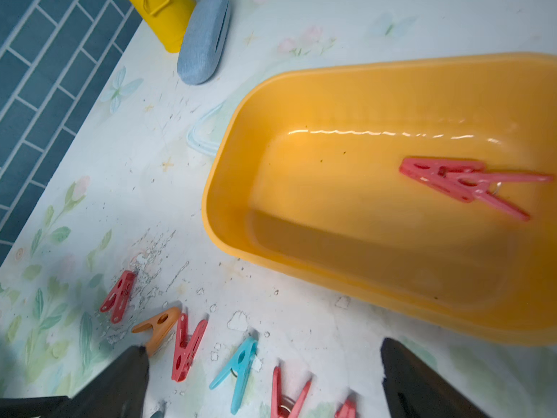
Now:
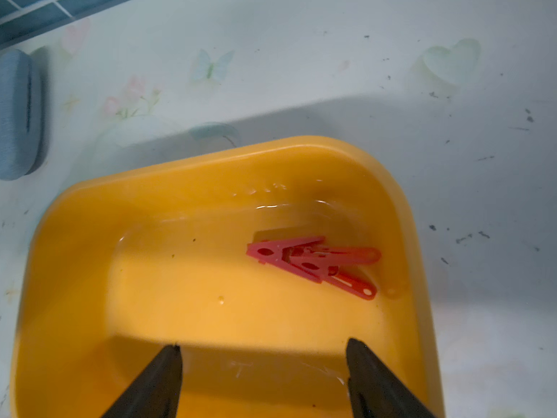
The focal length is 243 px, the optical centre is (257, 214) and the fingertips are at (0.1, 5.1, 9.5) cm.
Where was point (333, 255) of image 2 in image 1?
[495, 175]
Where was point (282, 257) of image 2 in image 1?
[439, 172]
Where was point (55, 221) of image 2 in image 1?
[253, 101]
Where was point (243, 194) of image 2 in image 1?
[407, 120]
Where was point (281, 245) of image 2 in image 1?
[439, 163]
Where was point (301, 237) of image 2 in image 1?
[461, 159]
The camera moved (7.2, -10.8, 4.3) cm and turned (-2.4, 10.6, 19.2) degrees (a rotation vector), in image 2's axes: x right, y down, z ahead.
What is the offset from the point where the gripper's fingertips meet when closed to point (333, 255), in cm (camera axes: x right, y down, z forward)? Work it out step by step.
Same point in image 1: (495, 175)
Lens distortion: small
Without the rotation = (495, 175) rotated by (2.4, -10.6, -19.2) degrees = (400, 111)
Disparity in y = 111 - 255 = -144 px
Pixels from centre = 111 - 214 = -103 px
Depth = (focal length * move down - pixels from centre * move ahead) / disparity = (243 * (-10.8) - (-103) * 4.3) / (-144) = (-2624.4 - (-442.9)) / (-144) = -2181.5 / (-144) = 15.1 cm
Right of the camera = (x - centre x) * depth / focal length = (333 - 257) * 15.1 / 243 = 4.7 cm
Down from the camera = (y - centre y) * depth / focal length = (255 - 214) * 15.1 / 243 = 2.5 cm
Offset = (right, down, depth) - fingertips = (4.7, 2.5, 15.1) - (0.1, 5.1, 9.5) = (4.6, -2.6, 5.6) cm
Would the fingertips close on that exact spot? no
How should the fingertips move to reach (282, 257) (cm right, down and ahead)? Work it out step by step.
Same point in image 1: (439, 172)
Lens distortion: small
Without the rotation = (439, 172) rotated by (2.4, -10.6, -19.2) degrees = (357, 121)
Disparity in y = 121 - 257 = -136 px
Pixels from centre = 121 - 214 = -93 px
Depth = (focal length * move down - pixels from centre * move ahead) / disparity = (243 * (-10.8) - (-93) * 4.3) / (-136) = (-2624.4 - (-399.9)) / (-136) = -2224.5 / (-136) = 16.4 cm
Right of the camera: about 1.7 cm
Down from the camera: about 2.6 cm
Offset = (right, down, depth) - fingertips = (1.7, 2.6, 16.4) - (0.1, 5.1, 9.5) = (1.6, -2.5, 6.9) cm
Would the fingertips close on that exact spot? no
